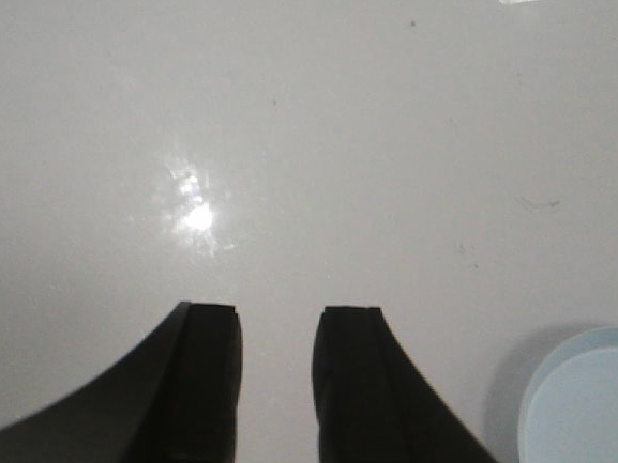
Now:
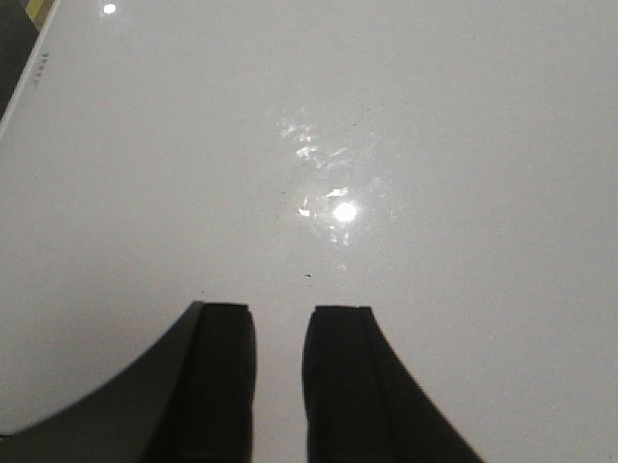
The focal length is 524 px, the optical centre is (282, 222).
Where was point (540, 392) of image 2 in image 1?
out of view
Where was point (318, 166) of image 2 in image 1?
hidden
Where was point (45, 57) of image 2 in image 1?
out of view
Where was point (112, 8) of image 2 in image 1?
out of view
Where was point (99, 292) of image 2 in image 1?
out of view
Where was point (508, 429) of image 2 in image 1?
out of view
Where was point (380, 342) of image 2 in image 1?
on the gripper
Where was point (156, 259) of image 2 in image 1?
out of view
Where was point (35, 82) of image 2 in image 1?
out of view
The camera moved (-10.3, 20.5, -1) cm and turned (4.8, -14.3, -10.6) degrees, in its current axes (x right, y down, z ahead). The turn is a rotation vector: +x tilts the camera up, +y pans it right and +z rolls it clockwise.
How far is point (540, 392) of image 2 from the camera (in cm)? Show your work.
In image 1: out of view, so can't triangulate
Estimated depth ≈ 30.0 cm
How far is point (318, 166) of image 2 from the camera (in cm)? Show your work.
In image 1: hidden, so can't triangulate
Estimated depth ≈ 40.2 cm
